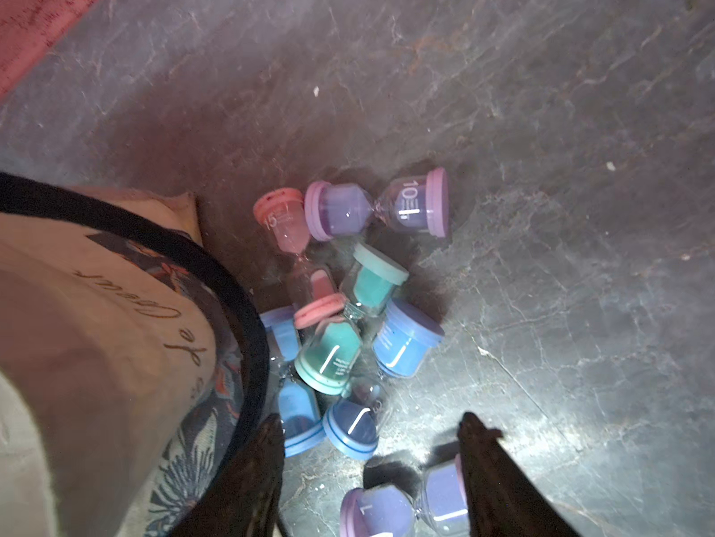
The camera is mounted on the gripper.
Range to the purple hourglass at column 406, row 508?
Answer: Approx. 21 cm
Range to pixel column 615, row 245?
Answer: Approx. 19 cm
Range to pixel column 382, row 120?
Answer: Approx. 25 cm
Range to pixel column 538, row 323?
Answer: Approx. 20 cm
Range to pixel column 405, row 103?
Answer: Approx. 24 cm
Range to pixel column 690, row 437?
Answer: Approx. 17 cm
